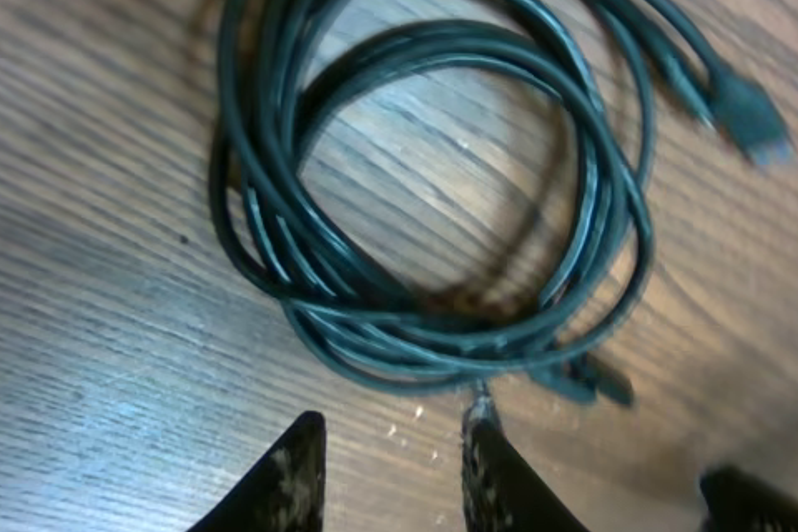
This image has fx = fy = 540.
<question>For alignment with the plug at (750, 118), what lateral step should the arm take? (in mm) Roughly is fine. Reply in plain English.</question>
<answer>121 millimetres right to line up with the plug at (750, 118).</answer>
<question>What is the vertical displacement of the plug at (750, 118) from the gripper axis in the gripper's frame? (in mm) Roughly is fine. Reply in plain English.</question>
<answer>Nudge it 32 millimetres up.</answer>
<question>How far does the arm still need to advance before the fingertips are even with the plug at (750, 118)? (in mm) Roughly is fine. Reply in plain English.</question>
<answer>Close to 116 millimetres.</answer>
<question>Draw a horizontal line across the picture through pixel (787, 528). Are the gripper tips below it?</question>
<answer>No.</answer>
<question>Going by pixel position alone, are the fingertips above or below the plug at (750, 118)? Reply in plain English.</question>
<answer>In the picture, the fingertips are below the plug at (750, 118).</answer>
